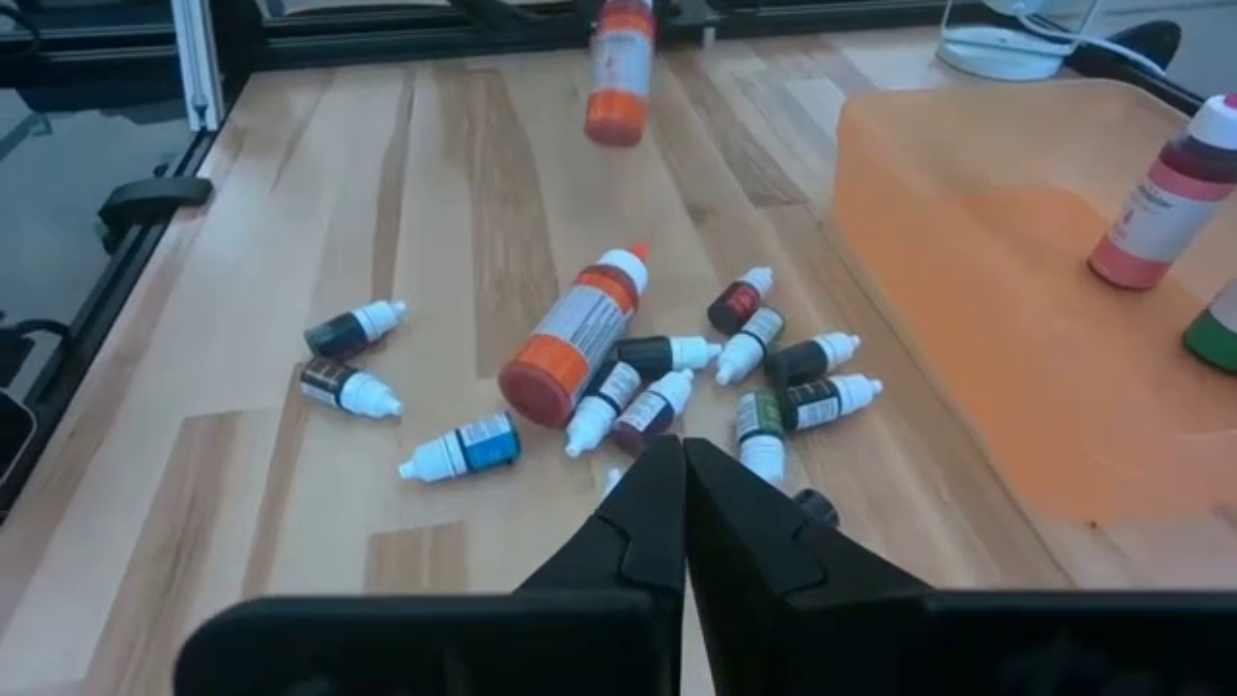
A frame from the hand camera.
[request] Guess how far the white cap seen at (368,397) is from the lens.
[reply] 27.2 centimeters
[request] For a two-finger grasp, how wide is the red-capped food coloring bottle seen at (547,374)?
[reply] 3.1 centimeters
[request] Tell me how far into the scene the red-capped food coloring bottle seen at (547,374) sits, measured from the camera.
[reply] 26.1 centimeters
